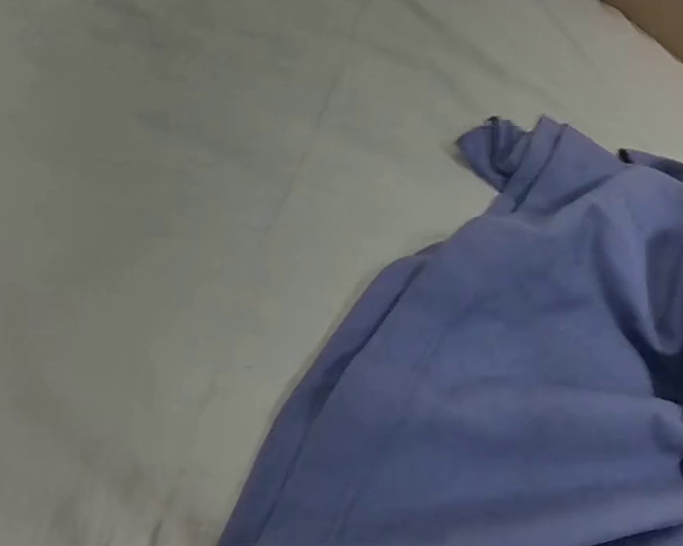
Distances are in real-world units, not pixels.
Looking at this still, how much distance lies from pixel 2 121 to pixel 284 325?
0.224 m

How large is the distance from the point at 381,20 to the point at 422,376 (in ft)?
1.028

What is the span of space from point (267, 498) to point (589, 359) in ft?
0.480

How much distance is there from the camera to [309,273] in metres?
0.163

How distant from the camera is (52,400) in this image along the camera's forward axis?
0.118 m

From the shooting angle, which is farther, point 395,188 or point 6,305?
point 395,188

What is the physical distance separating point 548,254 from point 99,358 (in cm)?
18.8

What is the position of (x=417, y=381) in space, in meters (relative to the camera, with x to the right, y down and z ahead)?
(0.027, 0.038, 0.160)

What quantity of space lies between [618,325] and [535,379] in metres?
0.065

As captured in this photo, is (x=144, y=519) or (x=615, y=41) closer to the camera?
(x=144, y=519)

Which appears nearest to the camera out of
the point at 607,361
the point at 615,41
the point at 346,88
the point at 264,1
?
the point at 607,361

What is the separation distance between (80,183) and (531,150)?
0.690 ft

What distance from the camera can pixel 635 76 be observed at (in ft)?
1.406

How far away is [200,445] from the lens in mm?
118

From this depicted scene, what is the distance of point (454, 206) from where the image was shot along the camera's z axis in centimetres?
20.1

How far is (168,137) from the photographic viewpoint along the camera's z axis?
8.25 inches

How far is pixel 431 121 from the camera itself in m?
0.247

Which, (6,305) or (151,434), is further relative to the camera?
(6,305)

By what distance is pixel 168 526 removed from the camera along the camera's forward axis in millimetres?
101

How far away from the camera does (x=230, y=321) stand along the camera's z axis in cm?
14.6

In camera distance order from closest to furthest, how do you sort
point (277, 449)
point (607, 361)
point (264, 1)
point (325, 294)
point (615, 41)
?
point (277, 449) < point (325, 294) < point (607, 361) < point (264, 1) < point (615, 41)

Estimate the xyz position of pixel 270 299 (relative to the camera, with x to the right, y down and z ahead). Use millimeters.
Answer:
(-24, 9, 154)

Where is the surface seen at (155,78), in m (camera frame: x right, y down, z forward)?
(-0.105, -0.122, 0.252)
